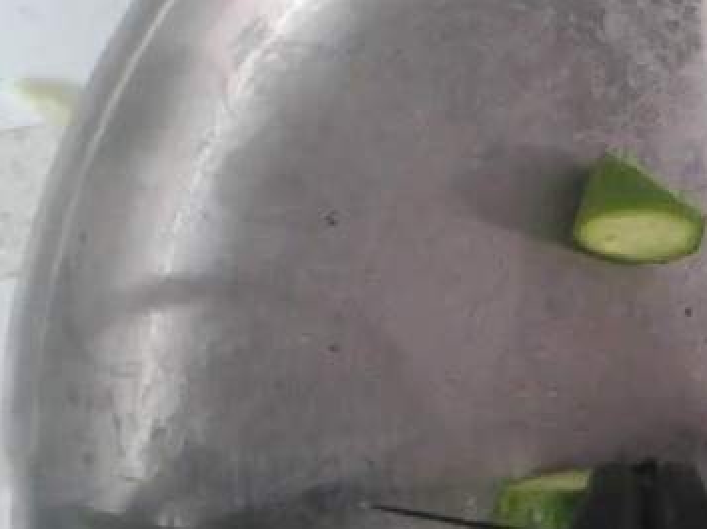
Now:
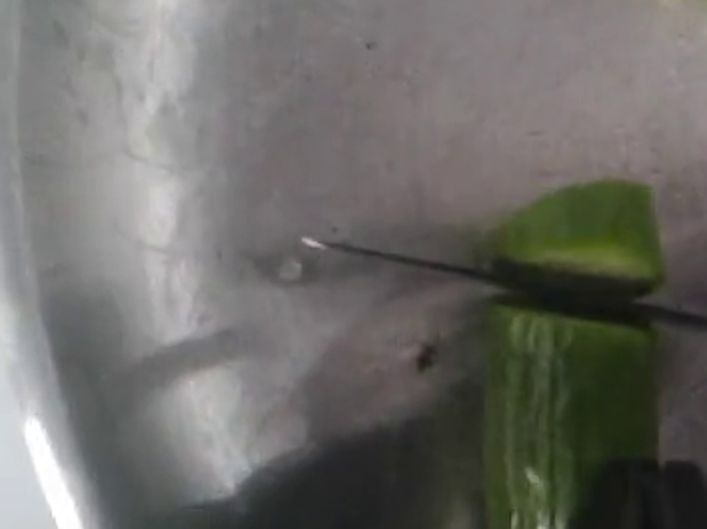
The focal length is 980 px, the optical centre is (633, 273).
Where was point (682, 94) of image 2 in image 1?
[608, 358]
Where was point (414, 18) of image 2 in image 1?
[372, 320]
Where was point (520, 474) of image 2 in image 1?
out of view
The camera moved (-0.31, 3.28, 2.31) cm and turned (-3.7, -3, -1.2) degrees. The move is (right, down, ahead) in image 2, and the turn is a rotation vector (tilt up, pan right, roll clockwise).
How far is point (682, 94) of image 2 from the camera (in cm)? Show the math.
Match in image 1: (608, 358)
Lens distortion: small
With the camera's turn undone = (608, 358) rotated by (3.7, 3, 1.2) degrees = (658, 294)
Parallax in y = 294 - 94 = 200 px
Pixels from centre = 294 - 273 = 21 px
Depth = (focal length * move down - pixels from centre * move ahead) / parallax = (980 * 3.28 - 21 * 2.31) / 200 = (3214.4 - 48.51) / 200 = 3165.89 / 200 = 15.8 cm
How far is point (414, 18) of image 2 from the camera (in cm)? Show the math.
Match in image 1: (372, 320)
Lens distortion: small
With the camera's turn undone = (372, 320) rotated by (3.7, 3, 1.2) degrees = (426, 252)
Parallax in y = 252 - 18 = 234 px
Pixels from centre = 252 - 273 = -21 px
Depth = (focal length * move down - pixels from centre * move ahead) / parallax = (980 * 3.28 - (-21) * 2.31) / 234 = (3214.4 - (-48.51)) / 234 = 3262.91 / 234 = 13.9 cm
